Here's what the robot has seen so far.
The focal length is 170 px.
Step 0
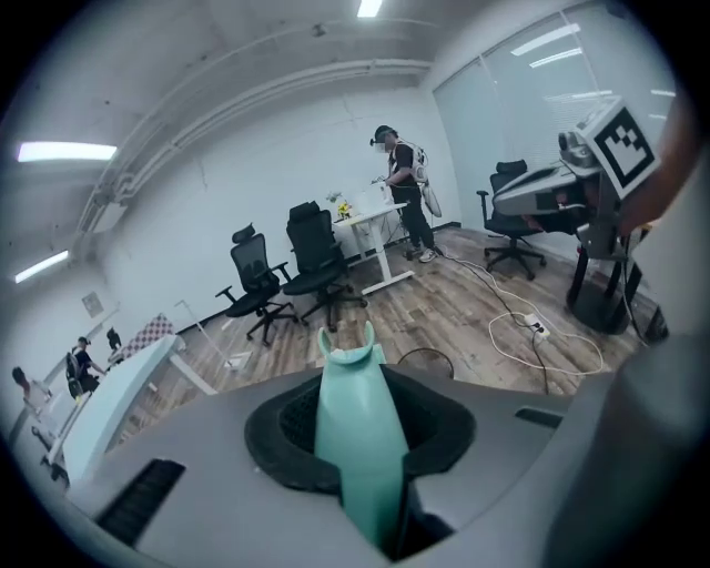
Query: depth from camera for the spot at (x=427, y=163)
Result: roughly 2.28 metres
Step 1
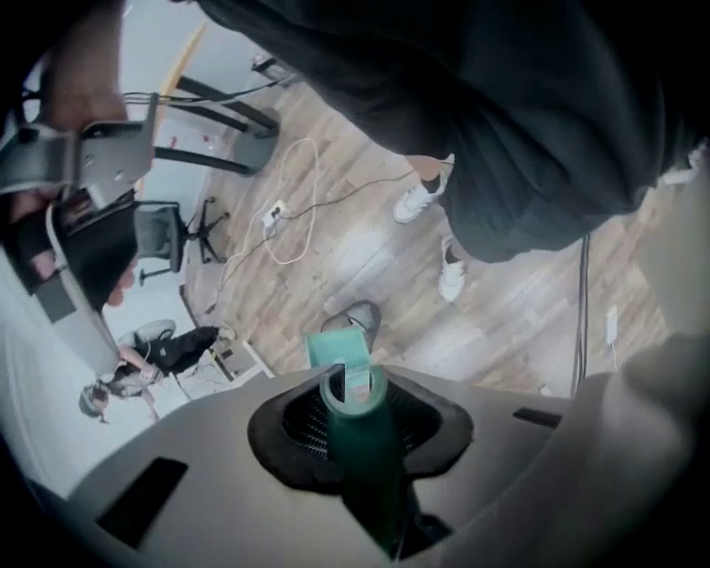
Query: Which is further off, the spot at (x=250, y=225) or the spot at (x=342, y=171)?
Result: the spot at (x=250, y=225)
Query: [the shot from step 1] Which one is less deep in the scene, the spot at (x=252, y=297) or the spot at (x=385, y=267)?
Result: the spot at (x=385, y=267)
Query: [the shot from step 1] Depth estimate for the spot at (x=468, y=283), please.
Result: roughly 0.68 metres
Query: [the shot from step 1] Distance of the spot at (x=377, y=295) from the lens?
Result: roughly 0.85 metres
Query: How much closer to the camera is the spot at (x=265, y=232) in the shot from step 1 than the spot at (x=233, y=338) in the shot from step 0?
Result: 0.77 metres
